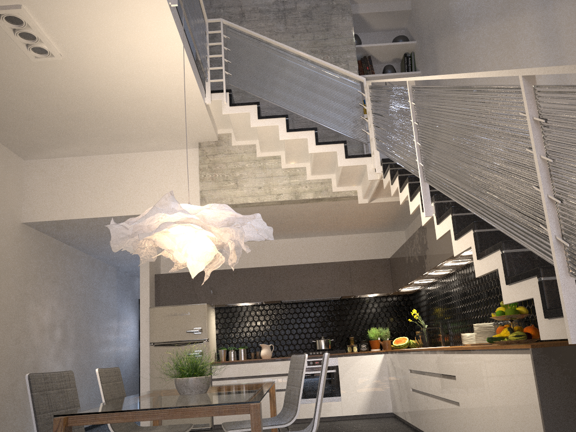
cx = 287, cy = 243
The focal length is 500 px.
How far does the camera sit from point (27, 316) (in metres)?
6.14

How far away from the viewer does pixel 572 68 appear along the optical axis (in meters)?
1.53

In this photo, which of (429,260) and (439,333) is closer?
(429,260)

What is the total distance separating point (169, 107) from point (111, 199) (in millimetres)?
1607

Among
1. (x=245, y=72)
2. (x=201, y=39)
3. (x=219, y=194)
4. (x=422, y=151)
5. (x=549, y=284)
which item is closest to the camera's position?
(x=549, y=284)

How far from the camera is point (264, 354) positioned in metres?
7.41

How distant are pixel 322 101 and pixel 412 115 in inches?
79.0

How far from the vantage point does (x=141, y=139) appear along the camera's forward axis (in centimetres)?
595

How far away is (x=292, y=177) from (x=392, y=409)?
3417 millimetres

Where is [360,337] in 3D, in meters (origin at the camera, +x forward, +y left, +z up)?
(7.61, -1.10, -1.43)

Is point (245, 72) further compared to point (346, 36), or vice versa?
point (346, 36)

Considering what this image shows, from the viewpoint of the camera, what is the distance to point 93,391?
7931mm

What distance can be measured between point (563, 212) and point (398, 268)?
5359 millimetres

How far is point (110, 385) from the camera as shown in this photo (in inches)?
142

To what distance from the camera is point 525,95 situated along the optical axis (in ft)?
6.01

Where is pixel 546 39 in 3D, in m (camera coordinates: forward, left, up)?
(3.43, -1.78, 1.40)

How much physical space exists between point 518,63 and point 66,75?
3878mm

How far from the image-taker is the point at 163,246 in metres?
3.21

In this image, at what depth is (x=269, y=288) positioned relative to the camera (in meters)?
7.45

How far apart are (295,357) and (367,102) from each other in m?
2.85

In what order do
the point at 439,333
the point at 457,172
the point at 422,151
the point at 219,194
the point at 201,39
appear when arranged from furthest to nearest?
the point at 439,333
the point at 219,194
the point at 201,39
the point at 422,151
the point at 457,172

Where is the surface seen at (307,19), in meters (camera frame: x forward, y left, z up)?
(6.49, -0.25, 2.91)

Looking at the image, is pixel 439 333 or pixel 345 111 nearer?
pixel 345 111
